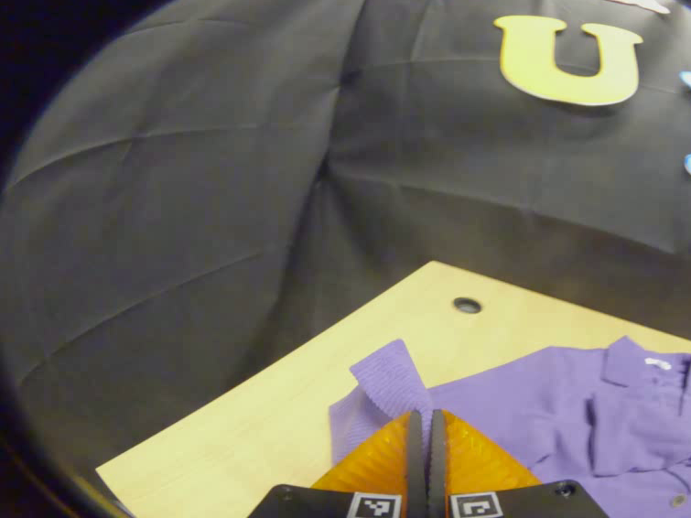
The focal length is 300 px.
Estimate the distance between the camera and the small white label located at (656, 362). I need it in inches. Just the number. 9.3
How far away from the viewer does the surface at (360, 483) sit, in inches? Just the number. 2.7
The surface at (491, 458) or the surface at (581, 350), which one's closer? surface at (491, 458)
